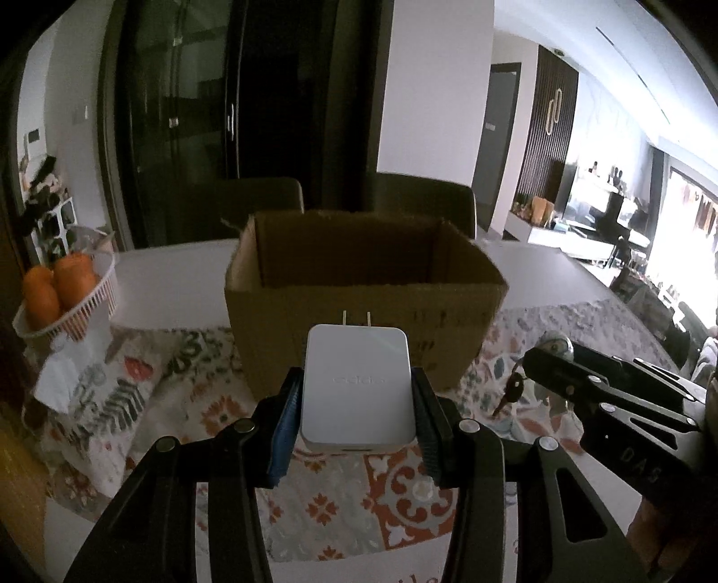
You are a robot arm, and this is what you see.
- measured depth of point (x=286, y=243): 12in
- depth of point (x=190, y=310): 15in
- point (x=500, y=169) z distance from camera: 97in
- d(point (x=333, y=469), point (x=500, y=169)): 126in
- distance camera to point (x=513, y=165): 88in
